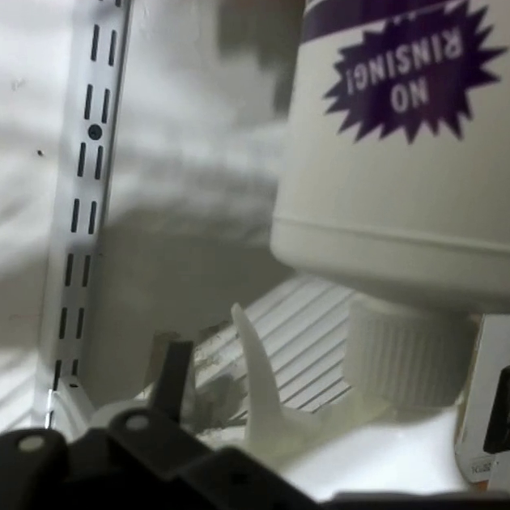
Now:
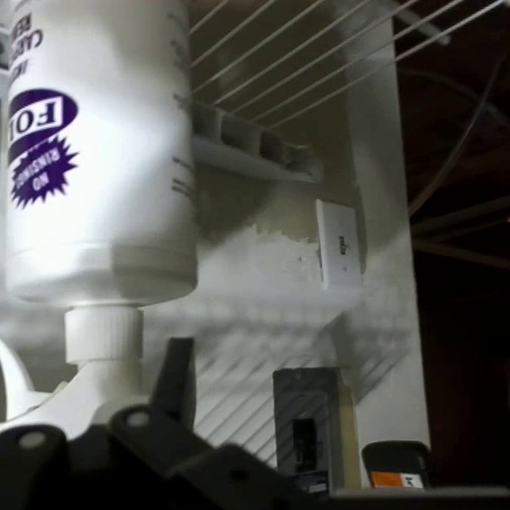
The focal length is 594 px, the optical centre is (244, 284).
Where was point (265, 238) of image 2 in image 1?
hidden
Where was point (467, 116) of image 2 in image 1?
out of view
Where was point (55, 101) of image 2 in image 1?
out of view
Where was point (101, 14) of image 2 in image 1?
out of view
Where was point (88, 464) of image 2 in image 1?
on the gripper
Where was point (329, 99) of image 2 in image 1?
out of view
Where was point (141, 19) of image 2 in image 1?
out of view
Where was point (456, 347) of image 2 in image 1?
out of view
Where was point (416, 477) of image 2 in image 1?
out of view
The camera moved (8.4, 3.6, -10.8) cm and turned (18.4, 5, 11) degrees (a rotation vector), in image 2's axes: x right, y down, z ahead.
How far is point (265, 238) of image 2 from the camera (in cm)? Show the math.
Match in image 1: hidden, so can't triangulate
Estimated depth ≈ 65.6 cm
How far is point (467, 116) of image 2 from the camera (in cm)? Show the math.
Match in image 1: out of view, so can't triangulate
Estimated depth ≈ 213.4 cm
